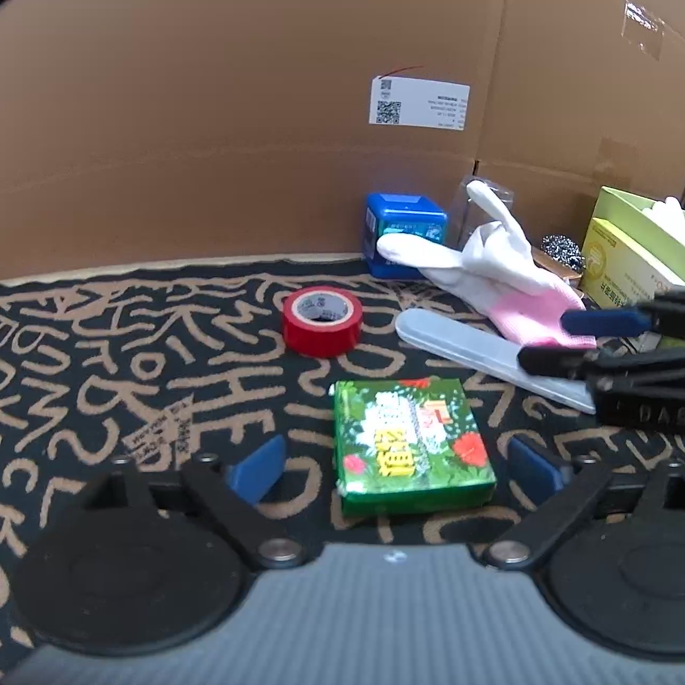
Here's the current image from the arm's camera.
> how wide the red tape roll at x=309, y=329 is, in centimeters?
roughly 4.4 centimeters
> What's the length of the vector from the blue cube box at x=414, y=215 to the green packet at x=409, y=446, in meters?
0.183 meters or so.
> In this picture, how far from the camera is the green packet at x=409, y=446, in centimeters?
Approximately 15.4 centimeters.
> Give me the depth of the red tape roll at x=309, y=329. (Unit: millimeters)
Looks like 208 millimeters.
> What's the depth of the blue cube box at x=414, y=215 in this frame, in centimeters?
Around 27.7 centimeters.
